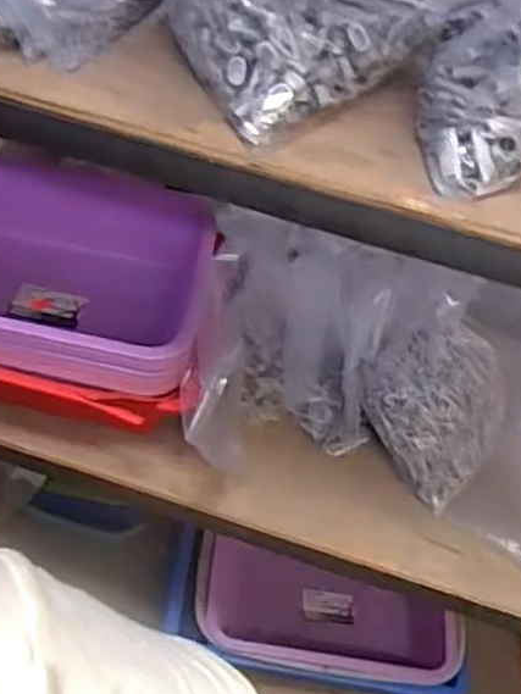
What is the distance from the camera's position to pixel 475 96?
49.3cm

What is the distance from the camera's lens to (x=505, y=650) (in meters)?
1.071

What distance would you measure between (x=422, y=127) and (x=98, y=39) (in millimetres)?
217

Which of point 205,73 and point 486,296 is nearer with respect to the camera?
point 205,73

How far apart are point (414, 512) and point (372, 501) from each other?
0.130 feet

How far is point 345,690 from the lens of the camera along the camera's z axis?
1022mm

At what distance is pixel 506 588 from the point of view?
721 millimetres

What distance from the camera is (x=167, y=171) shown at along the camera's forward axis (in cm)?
49.7

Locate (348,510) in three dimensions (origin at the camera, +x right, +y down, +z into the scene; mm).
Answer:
(82, 153, 759)

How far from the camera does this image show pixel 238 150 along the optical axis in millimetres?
479

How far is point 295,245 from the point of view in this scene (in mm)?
943

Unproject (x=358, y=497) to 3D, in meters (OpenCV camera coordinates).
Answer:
(0.093, 0.143, 0.774)

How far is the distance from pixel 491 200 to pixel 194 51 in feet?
0.670

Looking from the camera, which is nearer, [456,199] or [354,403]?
[456,199]

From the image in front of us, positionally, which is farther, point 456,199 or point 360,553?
point 360,553

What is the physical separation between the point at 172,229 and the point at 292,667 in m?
0.539

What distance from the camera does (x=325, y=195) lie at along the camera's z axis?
1.573ft

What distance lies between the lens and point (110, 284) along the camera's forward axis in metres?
0.854

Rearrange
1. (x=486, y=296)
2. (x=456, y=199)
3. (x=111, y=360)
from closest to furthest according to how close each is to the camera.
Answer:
(x=456, y=199) < (x=111, y=360) < (x=486, y=296)

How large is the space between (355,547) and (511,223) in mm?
365

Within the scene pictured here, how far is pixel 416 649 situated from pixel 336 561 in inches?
14.23

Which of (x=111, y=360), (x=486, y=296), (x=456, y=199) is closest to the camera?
(x=456, y=199)

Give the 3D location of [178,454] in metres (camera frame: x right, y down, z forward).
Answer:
(-0.079, 0.103, 0.770)
